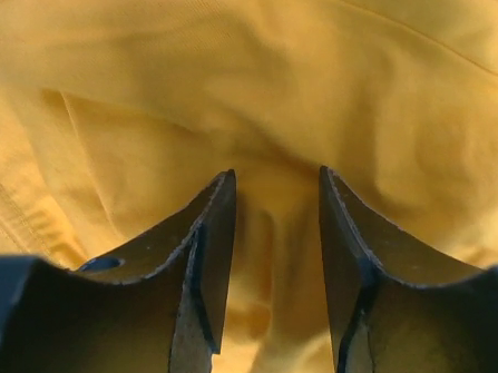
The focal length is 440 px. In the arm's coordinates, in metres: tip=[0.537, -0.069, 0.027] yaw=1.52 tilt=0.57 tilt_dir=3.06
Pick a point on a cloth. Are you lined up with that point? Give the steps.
Cloth: pixel (144, 27)
Going straight down, the gripper lands at: (275, 178)
Error right in the picture ≈ -0.036 m
Error up in the picture ≈ 0.052 m
Picture right, in the arm's axes = (cos(yaw), sin(yaw)) = (cos(1.52), sin(1.52)) = (0.051, 0.999)
Picture up, in the arm's axes = (-sin(yaw), cos(yaw)) = (-0.999, 0.051)
Move = error right * picture right + error up * picture up = -0.036 * (0.051, 0.999) + 0.052 * (-0.999, 0.051) = (-0.054, -0.033) m
Target = tip + move = (0.537, -0.069) + (-0.054, -0.033) = (0.483, -0.102) m
Length of the move = sqrt((-0.054)^2 + (-0.033)^2) = 0.063 m
Lined up (within 0.02 m)? 0.063 >= 0.02, so no
